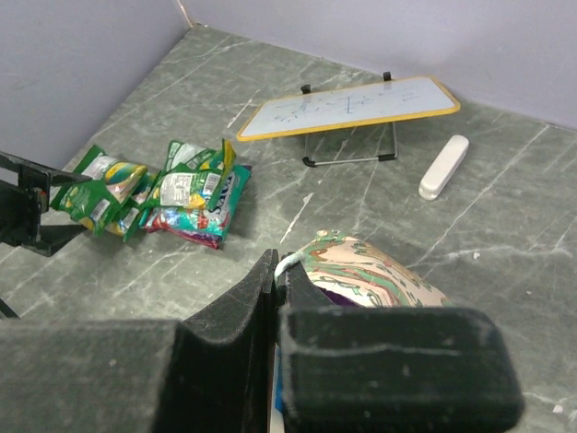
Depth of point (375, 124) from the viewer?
62.5 cm

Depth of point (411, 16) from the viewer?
54.7 cm

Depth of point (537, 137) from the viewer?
54.8 cm

